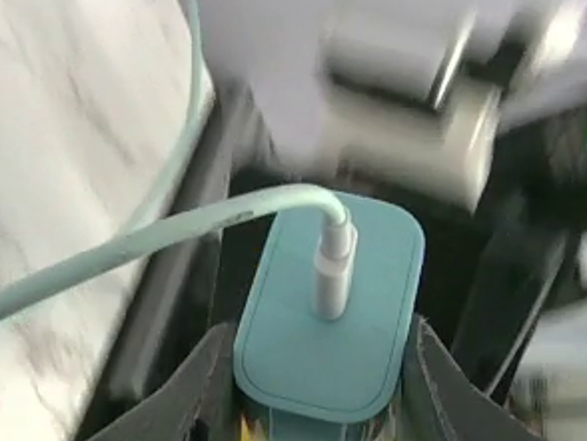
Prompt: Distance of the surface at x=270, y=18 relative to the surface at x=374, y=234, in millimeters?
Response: 628

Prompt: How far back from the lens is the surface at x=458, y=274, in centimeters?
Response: 25.3

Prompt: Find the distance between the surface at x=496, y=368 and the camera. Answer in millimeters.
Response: 238

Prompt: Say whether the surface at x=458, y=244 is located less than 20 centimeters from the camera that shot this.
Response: No.

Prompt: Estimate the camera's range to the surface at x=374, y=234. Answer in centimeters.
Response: 13.7

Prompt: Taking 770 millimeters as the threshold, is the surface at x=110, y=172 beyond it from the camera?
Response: No.

